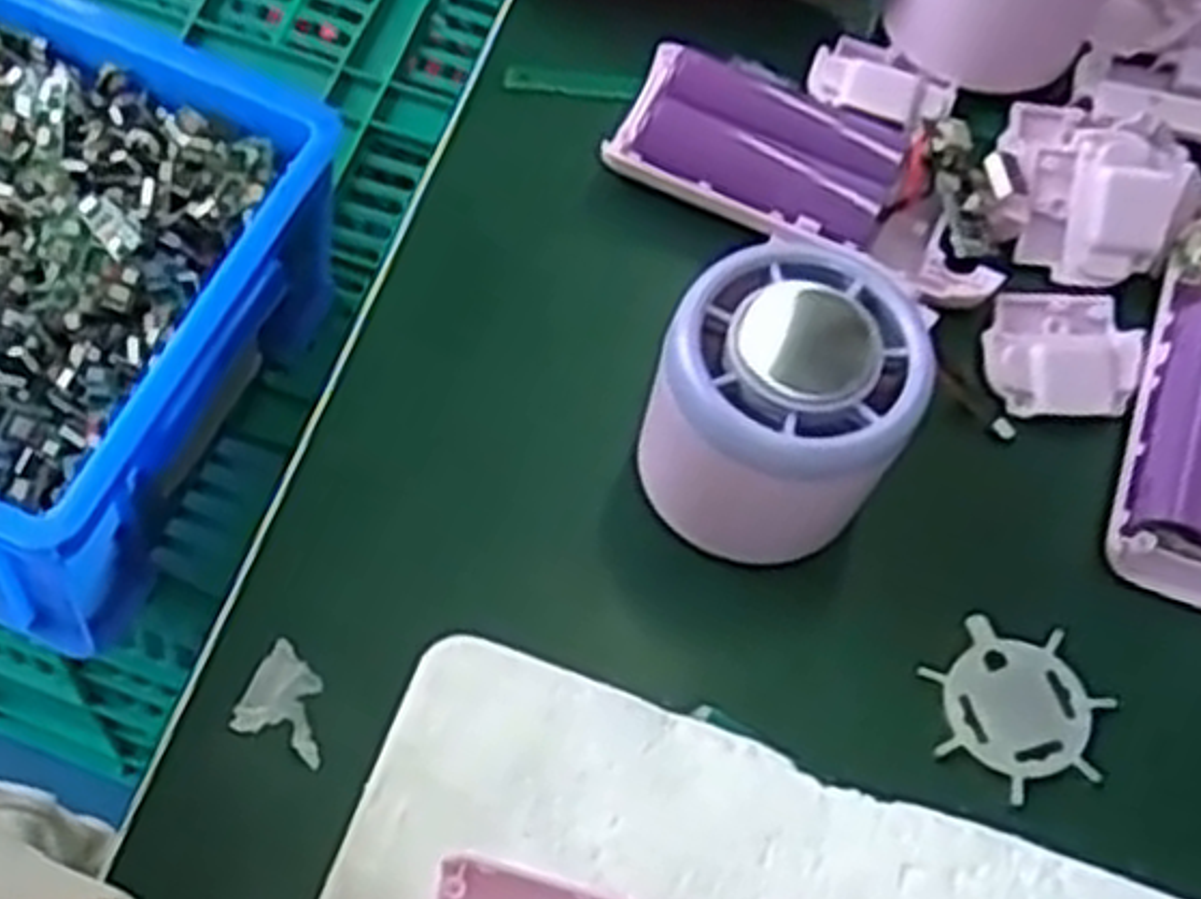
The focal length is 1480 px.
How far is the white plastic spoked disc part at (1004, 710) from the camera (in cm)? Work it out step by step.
Endpoints: (941, 705), (1117, 705)
Actual size: about 4.0 cm
Size in the image = 1117 - 941 = 176 px
Depth = focal length * actual size / size in the image = 1480 * 4.0 / 176 = 33.6 cm
